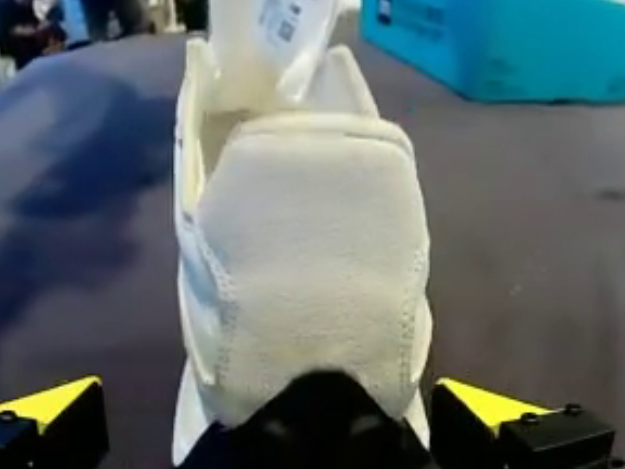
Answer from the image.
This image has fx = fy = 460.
**Question:** I'd like the distance from the camera to point (393,70). [millimeters]
**Answer:** 565

**Question:** Is point (244,37) less than 100mm away from where the picture was taken?
**Answer:** no

**Question:** Measure point (64,220) to point (244,37), straight line. [millimeters]
**Answer:** 176

